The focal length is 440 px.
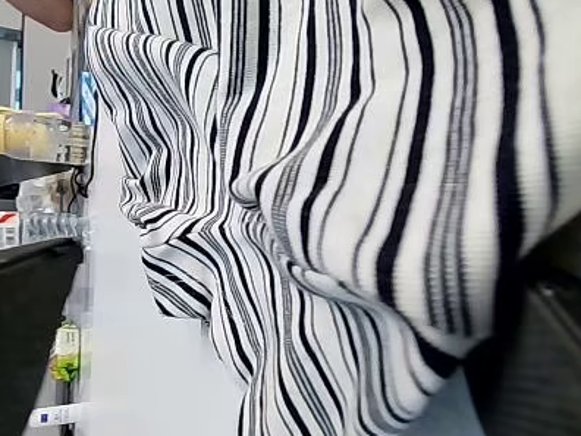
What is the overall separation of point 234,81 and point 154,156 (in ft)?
0.35

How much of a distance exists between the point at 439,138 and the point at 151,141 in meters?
0.21

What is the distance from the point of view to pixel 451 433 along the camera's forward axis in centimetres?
9.8

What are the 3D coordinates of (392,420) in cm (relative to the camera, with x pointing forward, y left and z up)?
(9.7, -2.2, -4.5)

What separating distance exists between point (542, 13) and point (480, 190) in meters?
0.03

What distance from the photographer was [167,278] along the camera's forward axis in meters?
0.21

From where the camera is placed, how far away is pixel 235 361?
0.16 metres

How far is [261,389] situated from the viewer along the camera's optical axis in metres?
0.14

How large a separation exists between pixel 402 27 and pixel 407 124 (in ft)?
0.07

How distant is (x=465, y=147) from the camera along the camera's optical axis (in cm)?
7.8

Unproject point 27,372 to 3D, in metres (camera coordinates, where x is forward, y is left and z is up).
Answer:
(0.074, 0.045, -0.026)

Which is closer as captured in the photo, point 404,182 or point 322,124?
point 404,182

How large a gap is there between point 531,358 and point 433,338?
0.02 metres

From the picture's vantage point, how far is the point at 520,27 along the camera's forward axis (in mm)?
73

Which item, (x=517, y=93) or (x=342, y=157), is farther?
(x=342, y=157)

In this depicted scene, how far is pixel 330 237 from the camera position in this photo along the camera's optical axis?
9.4 centimetres

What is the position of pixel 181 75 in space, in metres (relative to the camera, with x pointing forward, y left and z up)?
(0.213, 0.053, 0.068)

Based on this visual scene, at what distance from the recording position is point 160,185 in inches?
9.88

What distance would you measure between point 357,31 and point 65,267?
8.5cm

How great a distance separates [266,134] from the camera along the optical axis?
0.480 feet
